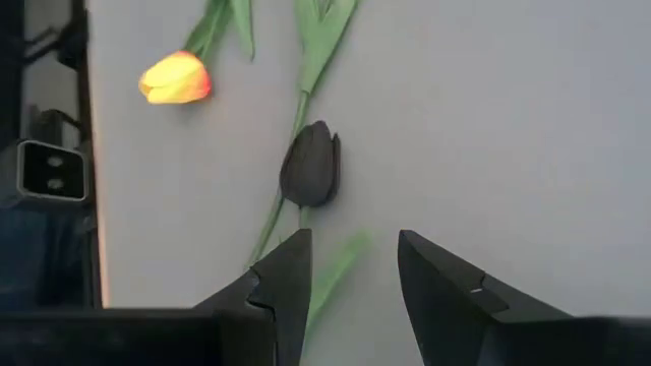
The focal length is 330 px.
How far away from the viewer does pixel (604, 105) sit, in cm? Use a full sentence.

The z-distance from the camera to pixel (604, 105) is 16.1 cm.

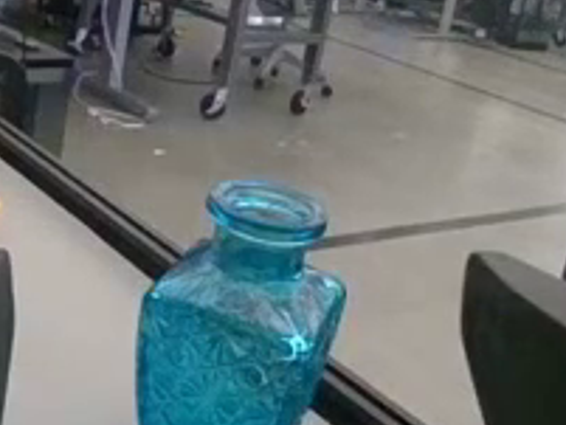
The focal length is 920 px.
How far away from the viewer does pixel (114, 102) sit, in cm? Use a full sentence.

The z-distance from the camera to pixel (114, 102) is 382.0 cm.

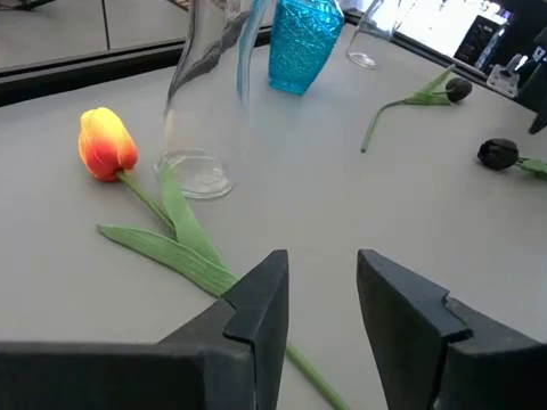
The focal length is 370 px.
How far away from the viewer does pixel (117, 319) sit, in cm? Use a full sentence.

The z-distance from the camera to pixel (117, 319) is 17.9 cm.

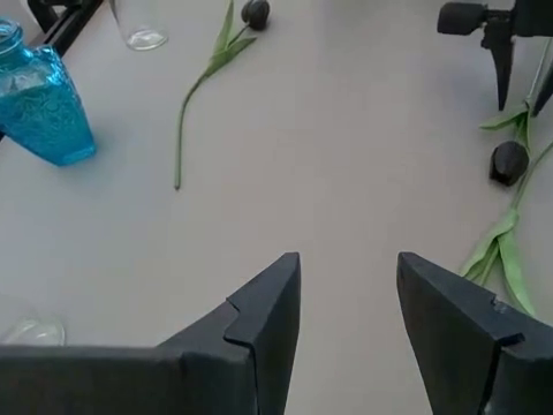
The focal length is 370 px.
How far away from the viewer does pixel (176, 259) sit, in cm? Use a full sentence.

The z-distance from the camera to pixel (176, 259) is 33.0 cm.

